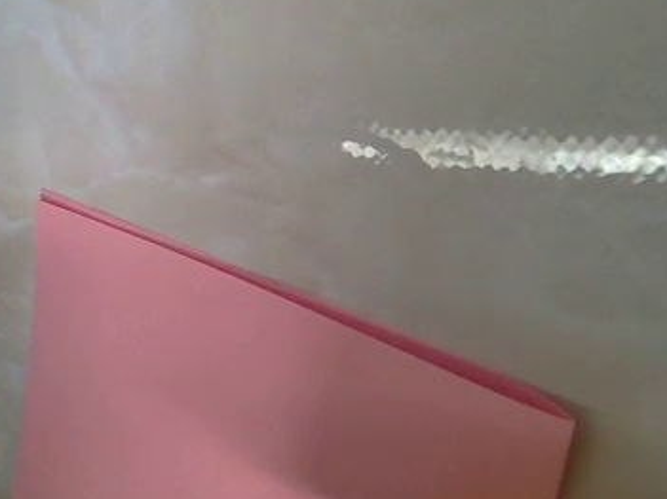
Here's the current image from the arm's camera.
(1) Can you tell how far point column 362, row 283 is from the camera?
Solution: About 3.6 inches.
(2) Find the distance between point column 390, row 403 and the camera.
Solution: Its depth is about 3.6 inches.
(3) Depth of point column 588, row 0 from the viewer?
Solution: Around 2.8 inches.
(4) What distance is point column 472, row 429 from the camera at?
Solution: Looks like 3.3 inches.
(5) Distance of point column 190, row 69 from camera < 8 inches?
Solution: Yes
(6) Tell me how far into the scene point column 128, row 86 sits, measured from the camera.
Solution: 4.3 inches from the camera.
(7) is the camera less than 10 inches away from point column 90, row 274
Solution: Yes
